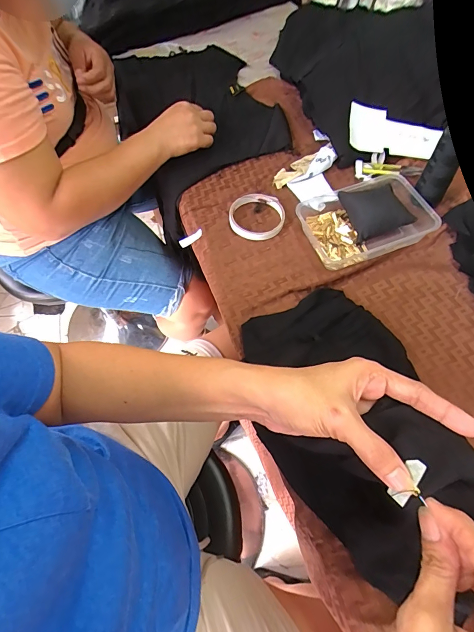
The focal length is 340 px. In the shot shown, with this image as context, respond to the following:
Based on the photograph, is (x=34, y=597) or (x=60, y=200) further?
(x=60, y=200)

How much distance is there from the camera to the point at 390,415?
256 mm

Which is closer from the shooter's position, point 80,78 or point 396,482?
point 396,482

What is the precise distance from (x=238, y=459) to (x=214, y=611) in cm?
60.4

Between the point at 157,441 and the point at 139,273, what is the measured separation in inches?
13.72

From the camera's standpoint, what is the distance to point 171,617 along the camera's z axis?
1.122 ft

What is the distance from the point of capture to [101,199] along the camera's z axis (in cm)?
51.6

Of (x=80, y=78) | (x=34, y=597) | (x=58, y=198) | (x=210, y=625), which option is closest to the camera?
(x=34, y=597)

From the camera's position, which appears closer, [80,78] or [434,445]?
[434,445]

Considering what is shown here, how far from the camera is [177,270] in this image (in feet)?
2.367

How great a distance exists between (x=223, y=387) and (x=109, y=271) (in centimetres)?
48.7

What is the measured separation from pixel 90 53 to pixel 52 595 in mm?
678

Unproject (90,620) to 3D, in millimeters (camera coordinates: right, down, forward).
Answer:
(-104, 215, 239)

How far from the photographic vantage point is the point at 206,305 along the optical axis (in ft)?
2.409

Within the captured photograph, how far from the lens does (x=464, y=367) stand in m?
0.423

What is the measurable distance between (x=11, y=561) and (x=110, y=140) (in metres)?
0.653

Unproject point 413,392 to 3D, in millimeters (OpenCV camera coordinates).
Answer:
(133, 57, 255)

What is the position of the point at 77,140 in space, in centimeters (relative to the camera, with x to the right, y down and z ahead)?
(-27.9, -30.8, 59.3)

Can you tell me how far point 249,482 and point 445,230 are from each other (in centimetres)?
82.8

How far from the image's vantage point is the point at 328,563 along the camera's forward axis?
34.8 centimetres

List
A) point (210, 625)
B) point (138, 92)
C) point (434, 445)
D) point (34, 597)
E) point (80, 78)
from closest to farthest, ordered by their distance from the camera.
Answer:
point (34, 597) < point (434, 445) < point (210, 625) < point (80, 78) < point (138, 92)

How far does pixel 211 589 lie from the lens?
423 millimetres

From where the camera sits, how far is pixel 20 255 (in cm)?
65.3
